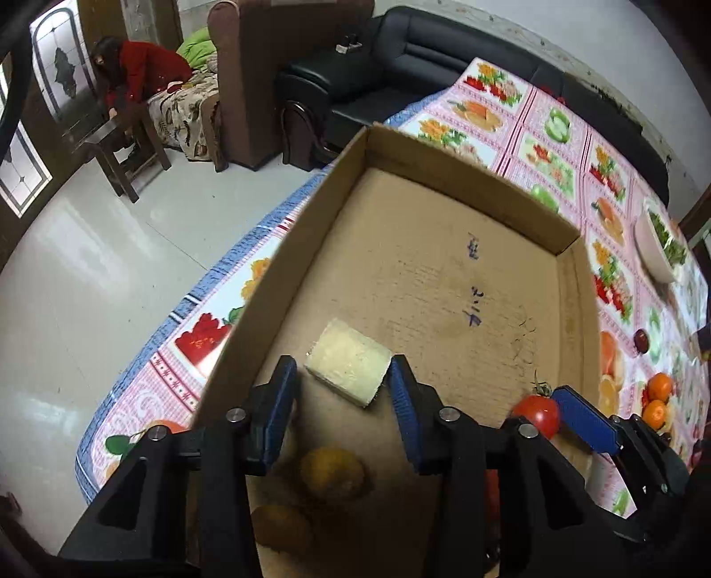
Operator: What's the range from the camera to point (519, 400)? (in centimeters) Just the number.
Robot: 13.7
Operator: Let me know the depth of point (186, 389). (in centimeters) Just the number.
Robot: 12.7
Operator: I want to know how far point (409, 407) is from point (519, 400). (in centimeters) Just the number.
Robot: 10.7
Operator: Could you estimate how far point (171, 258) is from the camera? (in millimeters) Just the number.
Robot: 1057
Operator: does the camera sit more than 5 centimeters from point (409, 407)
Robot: yes
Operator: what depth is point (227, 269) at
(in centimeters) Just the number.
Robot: 16.8
